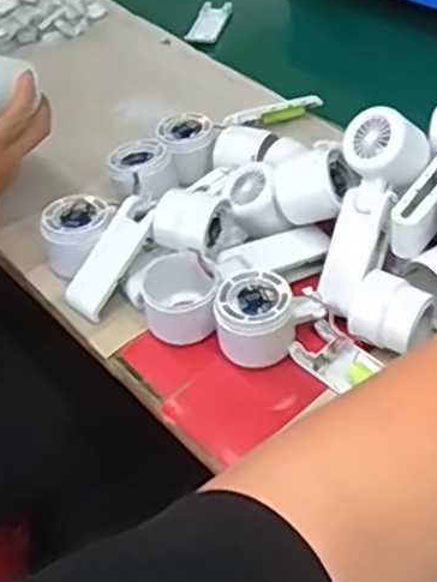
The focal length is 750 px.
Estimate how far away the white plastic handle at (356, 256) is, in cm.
58.8
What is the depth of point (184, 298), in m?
0.565
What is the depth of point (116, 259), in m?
0.606
